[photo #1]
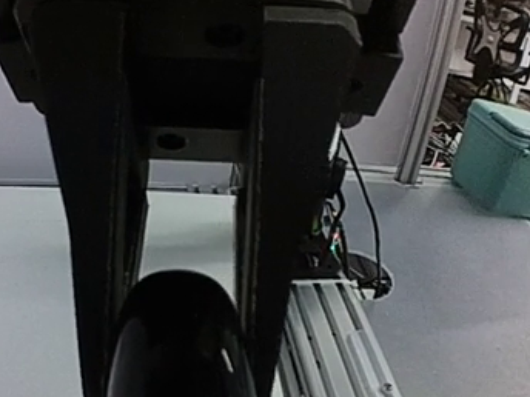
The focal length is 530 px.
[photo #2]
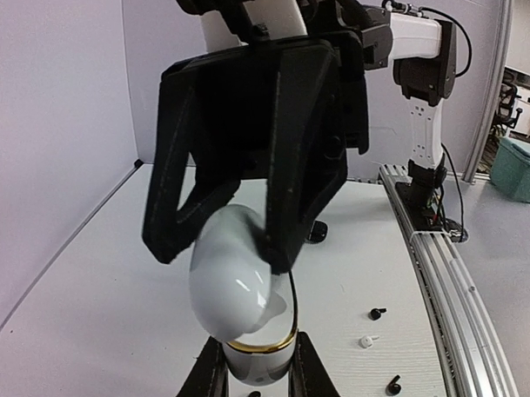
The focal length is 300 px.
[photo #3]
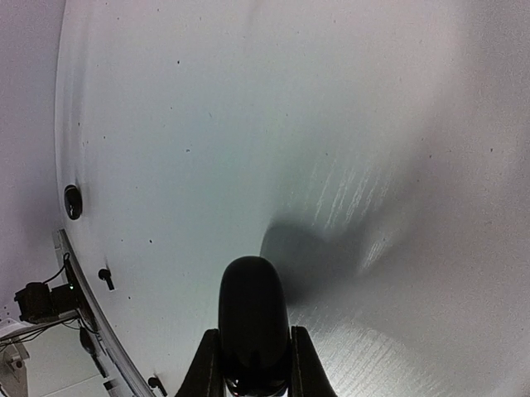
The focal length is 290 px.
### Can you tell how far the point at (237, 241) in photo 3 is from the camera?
Around 13 cm.

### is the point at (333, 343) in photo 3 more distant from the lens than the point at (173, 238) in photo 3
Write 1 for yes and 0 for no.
0

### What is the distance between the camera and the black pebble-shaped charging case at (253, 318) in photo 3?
It's roughly 8 cm from the lens.

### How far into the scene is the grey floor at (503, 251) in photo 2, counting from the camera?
I'd say 53 cm.

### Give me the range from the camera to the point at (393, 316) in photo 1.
60 cm.

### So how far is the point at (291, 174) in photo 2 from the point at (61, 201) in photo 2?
64 cm

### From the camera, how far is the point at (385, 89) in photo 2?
I'd say 71 cm.

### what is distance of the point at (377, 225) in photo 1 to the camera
I'd say 75 cm.

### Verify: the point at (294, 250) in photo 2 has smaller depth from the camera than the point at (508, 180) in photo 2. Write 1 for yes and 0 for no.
1

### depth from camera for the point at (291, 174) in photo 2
I'd say 8 cm.

